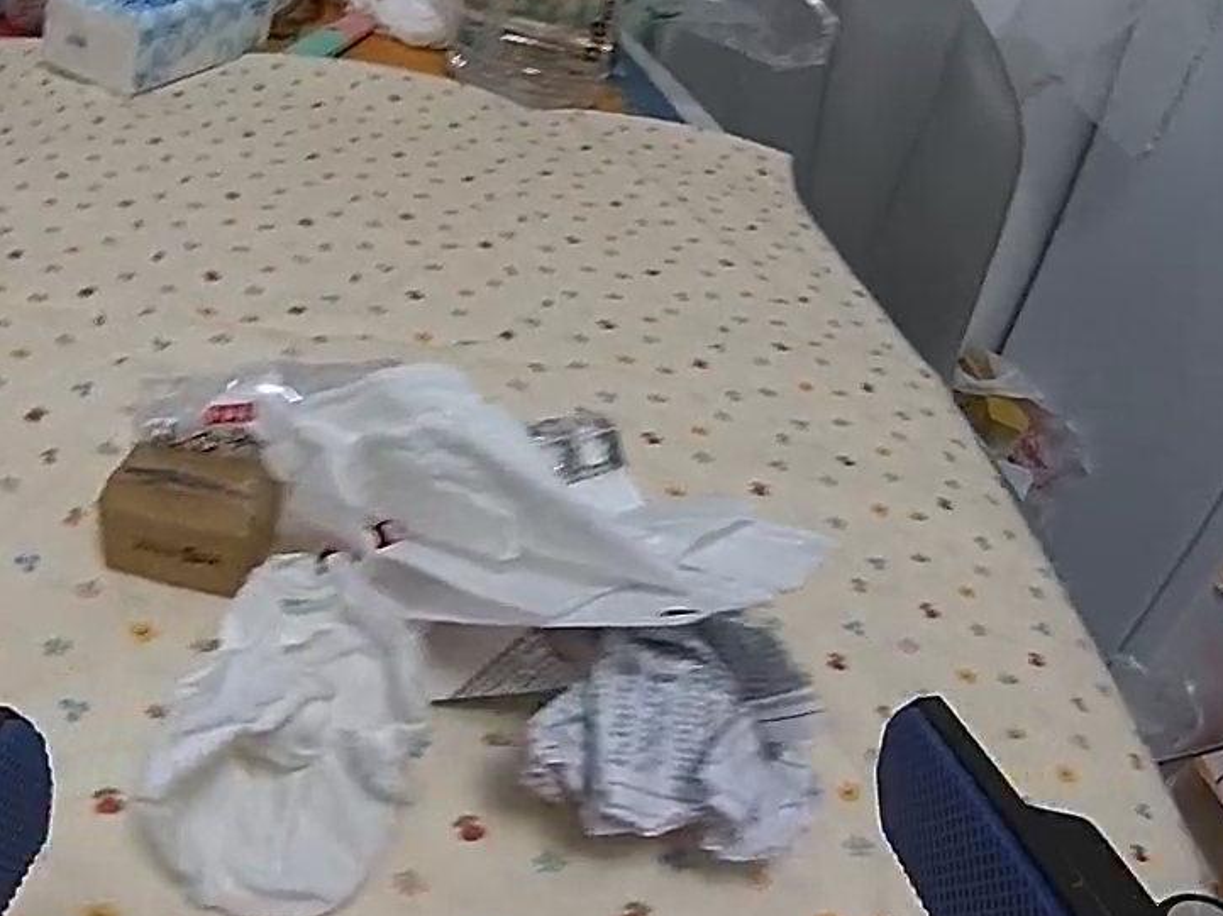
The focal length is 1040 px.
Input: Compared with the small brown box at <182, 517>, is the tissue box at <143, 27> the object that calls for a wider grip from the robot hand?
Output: Yes
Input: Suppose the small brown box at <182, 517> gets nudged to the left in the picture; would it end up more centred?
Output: No
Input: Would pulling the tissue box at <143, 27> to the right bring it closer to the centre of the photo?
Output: Yes
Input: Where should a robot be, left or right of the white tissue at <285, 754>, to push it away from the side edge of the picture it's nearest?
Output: Left
